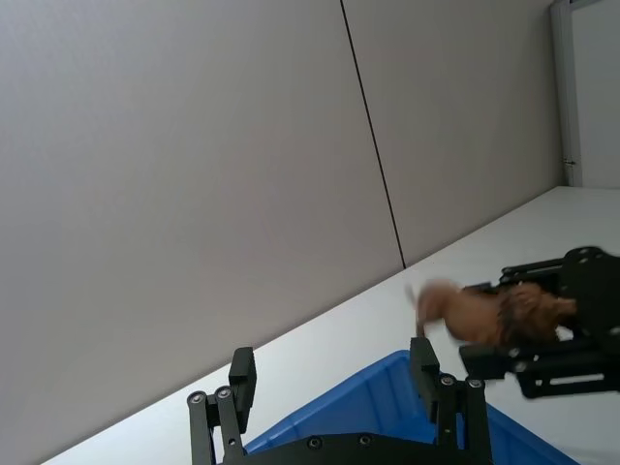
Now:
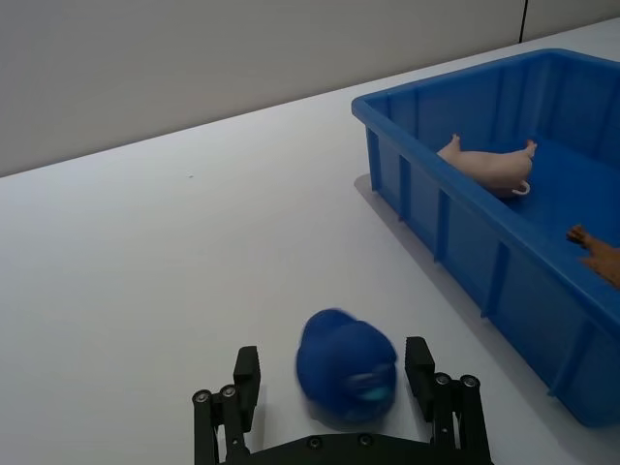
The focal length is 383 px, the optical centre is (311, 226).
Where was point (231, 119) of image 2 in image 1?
[154, 413]
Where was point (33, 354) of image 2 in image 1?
out of view
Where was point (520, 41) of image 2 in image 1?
[404, 266]
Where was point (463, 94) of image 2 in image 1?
[338, 413]
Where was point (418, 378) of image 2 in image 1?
on the gripper
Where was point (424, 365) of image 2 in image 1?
on the gripper
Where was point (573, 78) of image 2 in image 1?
hidden
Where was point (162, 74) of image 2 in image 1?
[82, 387]
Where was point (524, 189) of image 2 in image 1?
out of view
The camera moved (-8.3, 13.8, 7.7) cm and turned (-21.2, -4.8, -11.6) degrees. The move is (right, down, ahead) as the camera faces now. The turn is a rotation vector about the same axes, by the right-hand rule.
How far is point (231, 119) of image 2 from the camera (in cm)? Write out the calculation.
In image 1: (154, 413)
Lens distortion: small
Without the rotation = (154, 413) rotated by (21.2, 4.8, 11.6) degrees = (185, 229)
Shift in y = 229 - 119 = 110 px
Pixels from centre = 229 - 226 = 3 px
Depth = (focal length * move down - pixels from centre * move ahead) / shift = (383 * 13.8 - 3 * 7.7) / 110 = (5285.4 - 23.1) / 110 = 5262.3 / 110 = 47.8 cm
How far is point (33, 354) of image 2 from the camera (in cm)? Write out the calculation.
In image 1: out of view, so can't triangulate
Depth ~ 22.2 cm
